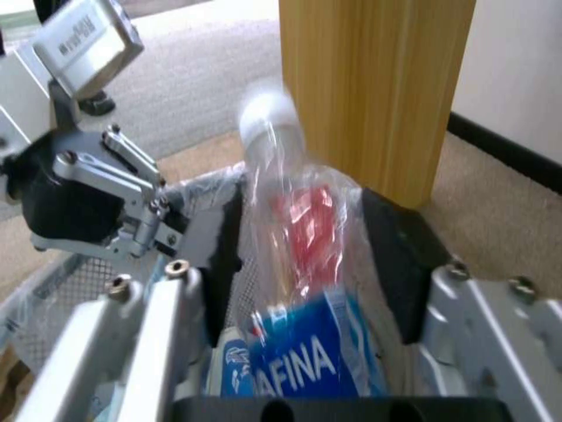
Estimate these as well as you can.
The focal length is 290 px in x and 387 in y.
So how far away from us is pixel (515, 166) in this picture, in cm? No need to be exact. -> 78
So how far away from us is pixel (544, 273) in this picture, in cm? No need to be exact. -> 59
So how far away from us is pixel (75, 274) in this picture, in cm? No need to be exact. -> 17
